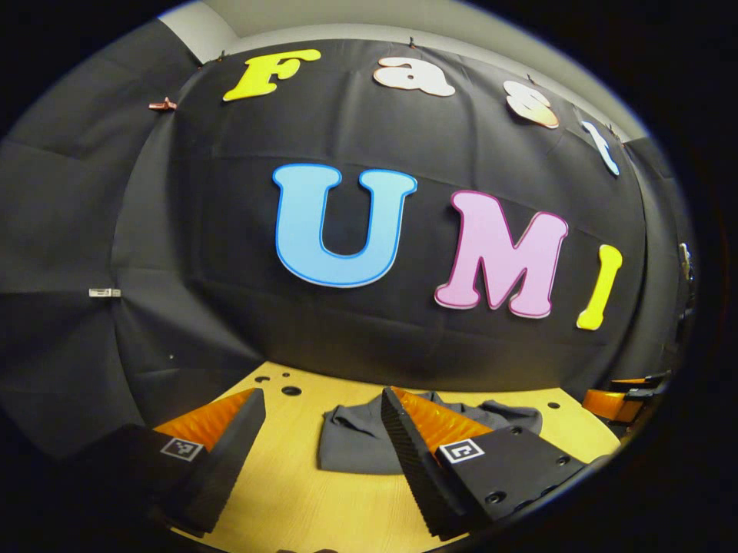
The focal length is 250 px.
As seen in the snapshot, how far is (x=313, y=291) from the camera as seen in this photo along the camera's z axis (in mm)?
580

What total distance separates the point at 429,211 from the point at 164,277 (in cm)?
73.6

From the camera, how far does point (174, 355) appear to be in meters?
0.521

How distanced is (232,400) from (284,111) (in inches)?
28.32

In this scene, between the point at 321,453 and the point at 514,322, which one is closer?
the point at 321,453

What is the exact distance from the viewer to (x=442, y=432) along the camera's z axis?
0.290 ft

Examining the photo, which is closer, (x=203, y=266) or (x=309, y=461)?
(x=309, y=461)

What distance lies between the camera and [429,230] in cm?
54.0

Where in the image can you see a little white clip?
(104, 293)

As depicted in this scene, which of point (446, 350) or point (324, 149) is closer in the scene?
point (324, 149)

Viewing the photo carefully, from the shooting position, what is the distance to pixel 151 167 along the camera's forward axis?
43.3 cm

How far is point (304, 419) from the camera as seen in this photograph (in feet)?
1.398

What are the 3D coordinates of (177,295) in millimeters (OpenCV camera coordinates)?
(-544, 61, 550)

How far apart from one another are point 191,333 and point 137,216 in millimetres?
430

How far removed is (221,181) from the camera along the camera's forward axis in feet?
1.745

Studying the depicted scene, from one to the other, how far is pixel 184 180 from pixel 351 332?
2.259 feet

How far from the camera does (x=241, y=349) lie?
0.645 meters

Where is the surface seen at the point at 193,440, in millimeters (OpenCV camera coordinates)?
(-67, 78, 59)
